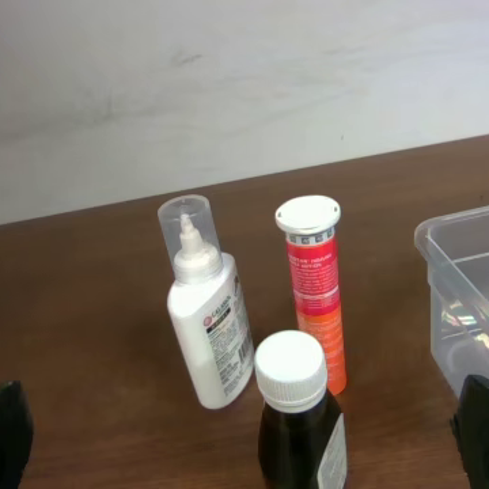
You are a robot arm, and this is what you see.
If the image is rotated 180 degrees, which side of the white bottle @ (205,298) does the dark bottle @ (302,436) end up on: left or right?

left

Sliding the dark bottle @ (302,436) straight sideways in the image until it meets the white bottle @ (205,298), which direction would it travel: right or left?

left

